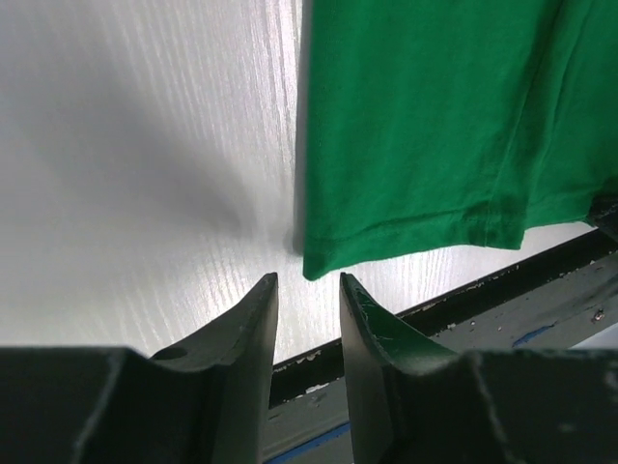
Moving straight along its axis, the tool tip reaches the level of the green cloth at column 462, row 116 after 2.3 inches.
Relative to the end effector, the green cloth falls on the right.
